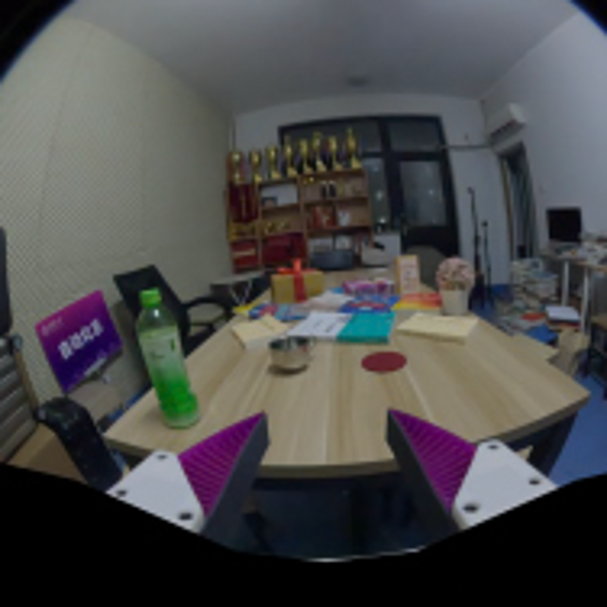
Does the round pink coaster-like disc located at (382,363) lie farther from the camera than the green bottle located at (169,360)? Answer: Yes
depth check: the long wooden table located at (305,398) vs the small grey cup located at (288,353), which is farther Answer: The small grey cup
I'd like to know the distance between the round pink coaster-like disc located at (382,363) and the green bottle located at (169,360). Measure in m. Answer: Around 0.397 metres
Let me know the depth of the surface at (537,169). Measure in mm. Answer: Around 2113 millimetres
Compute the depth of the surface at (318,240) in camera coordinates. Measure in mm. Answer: Around 3556 millimetres
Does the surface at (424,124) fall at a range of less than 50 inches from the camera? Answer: No
